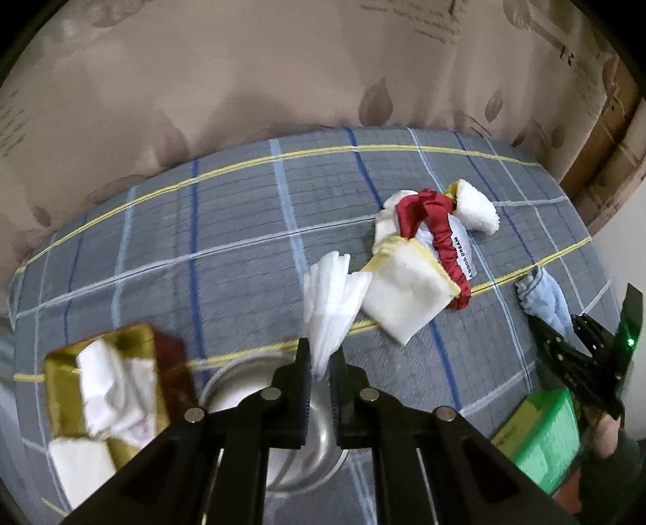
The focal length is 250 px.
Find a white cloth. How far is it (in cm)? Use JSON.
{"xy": [333, 294], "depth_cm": 12.3}
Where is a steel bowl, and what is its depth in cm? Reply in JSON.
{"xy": [301, 471], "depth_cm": 12.5}
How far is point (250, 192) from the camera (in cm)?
26.1
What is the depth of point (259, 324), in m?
0.20
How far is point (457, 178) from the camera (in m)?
0.30
